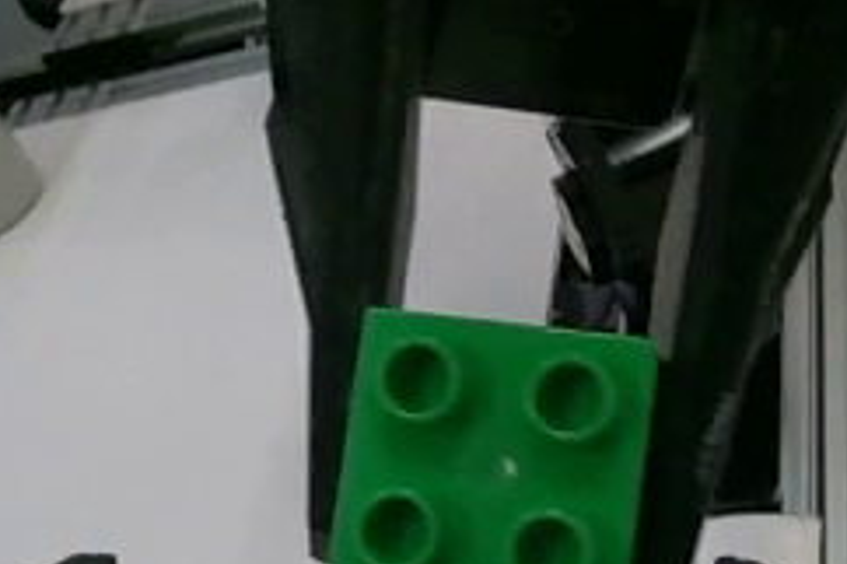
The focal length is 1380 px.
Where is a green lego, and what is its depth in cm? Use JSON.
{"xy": [491, 467], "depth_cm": 14.8}
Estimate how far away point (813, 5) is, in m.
0.145
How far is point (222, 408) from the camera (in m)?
0.716
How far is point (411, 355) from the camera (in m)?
0.148
